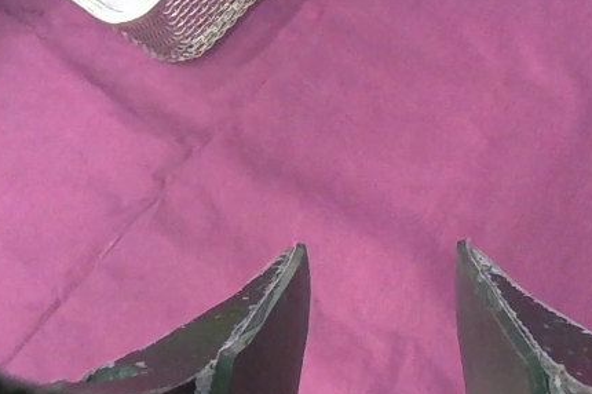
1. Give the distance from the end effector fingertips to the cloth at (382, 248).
16.7 cm.
